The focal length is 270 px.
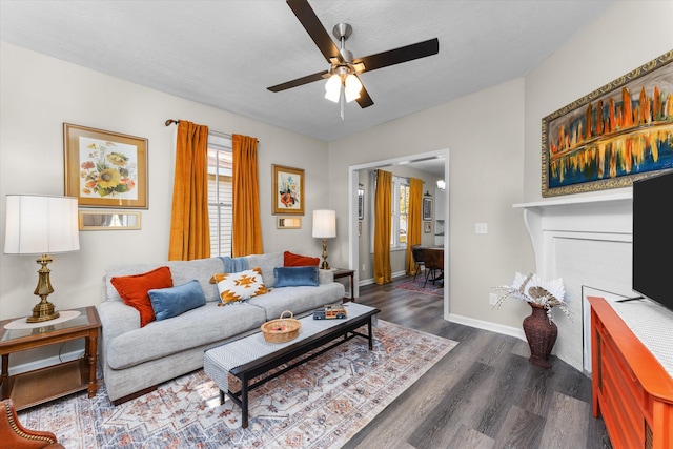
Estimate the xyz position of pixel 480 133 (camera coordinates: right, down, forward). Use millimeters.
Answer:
(1659, -1057, 3170)

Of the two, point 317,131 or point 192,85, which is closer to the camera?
point 192,85

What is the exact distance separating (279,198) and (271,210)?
0.23 meters

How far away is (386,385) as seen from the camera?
2.09 metres

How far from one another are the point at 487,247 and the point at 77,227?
3860 millimetres

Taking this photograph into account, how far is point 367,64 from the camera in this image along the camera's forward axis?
6.28 feet

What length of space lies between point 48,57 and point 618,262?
4.75m

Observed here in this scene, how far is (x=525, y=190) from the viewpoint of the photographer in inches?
112

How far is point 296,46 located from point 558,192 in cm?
253

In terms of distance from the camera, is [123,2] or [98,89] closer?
[123,2]

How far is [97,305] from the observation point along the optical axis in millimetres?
2582

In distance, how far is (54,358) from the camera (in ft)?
7.68

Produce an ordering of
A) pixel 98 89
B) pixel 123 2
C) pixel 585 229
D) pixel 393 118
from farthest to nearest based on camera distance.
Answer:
pixel 393 118
pixel 98 89
pixel 585 229
pixel 123 2

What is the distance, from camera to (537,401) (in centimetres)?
189

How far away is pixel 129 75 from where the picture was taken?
2.64 metres

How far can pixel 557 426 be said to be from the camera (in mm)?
1656

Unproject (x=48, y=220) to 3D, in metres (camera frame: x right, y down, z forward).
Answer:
(-2.03, -0.03, 1.94)

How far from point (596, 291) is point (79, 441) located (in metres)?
3.55

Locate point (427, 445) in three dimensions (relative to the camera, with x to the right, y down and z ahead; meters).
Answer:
(0.51, 1.24, 1.54)

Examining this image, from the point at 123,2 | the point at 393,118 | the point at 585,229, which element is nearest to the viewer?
the point at 123,2

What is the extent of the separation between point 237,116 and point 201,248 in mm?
1794

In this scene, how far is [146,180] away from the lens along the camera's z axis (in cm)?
288

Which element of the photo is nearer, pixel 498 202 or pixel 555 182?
pixel 555 182
